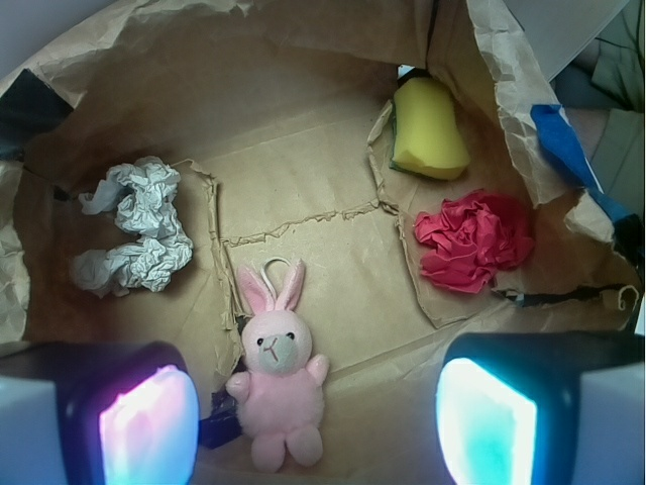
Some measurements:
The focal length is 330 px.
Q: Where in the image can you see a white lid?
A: No white lid in view, so I can't say.
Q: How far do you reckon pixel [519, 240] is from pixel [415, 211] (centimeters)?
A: roughly 6.4 cm
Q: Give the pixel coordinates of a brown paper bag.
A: [304, 91]
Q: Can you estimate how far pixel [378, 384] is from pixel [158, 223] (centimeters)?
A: I get 15.1 cm.
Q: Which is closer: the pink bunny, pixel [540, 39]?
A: The pink bunny sits closer.
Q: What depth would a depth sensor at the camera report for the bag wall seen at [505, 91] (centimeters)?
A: About 12.4 cm from the camera.
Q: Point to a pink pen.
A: I don't see a pink pen.
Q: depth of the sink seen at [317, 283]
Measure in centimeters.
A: No sink in view, so I can't say.
